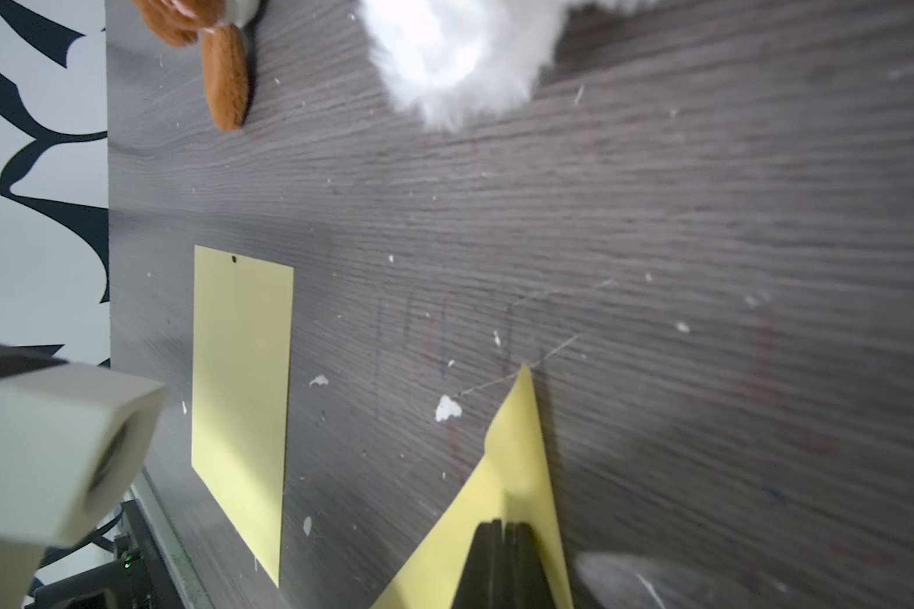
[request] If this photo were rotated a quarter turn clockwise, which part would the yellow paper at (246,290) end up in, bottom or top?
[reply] top
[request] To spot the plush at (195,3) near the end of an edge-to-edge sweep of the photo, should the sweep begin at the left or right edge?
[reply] right
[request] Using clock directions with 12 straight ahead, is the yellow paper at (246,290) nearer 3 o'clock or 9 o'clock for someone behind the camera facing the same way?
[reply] 9 o'clock
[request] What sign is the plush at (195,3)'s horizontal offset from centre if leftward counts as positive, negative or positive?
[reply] positive
